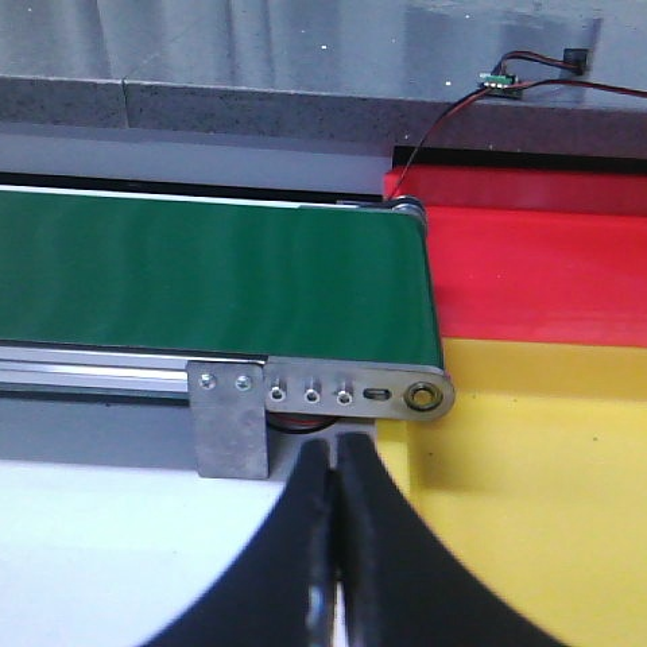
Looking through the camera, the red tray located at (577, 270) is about 485 mm away.
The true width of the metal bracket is 33 mm.
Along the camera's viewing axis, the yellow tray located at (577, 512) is 302 mm out.
